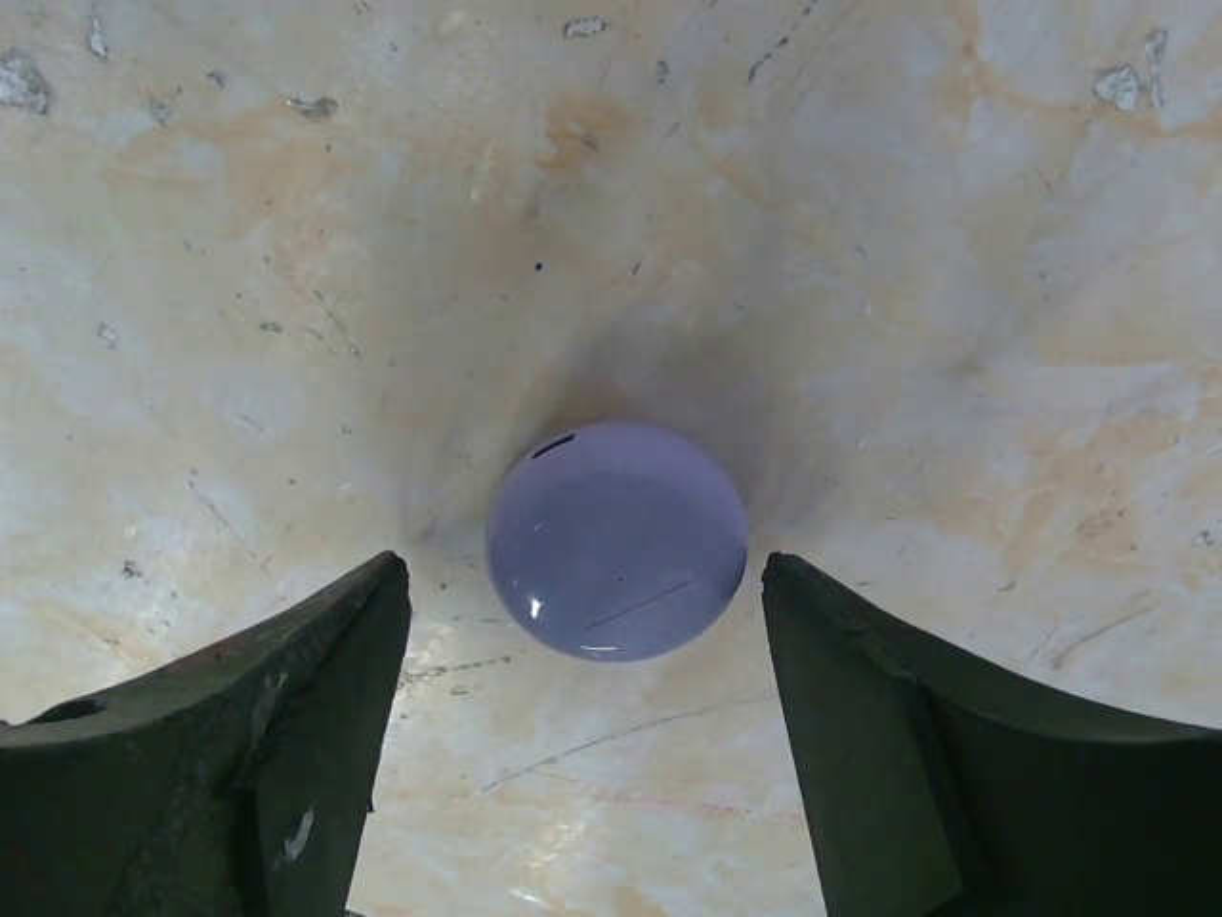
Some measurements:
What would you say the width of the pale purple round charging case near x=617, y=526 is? approximately 4.8 cm
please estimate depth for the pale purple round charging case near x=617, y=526 approximately 13.2 cm
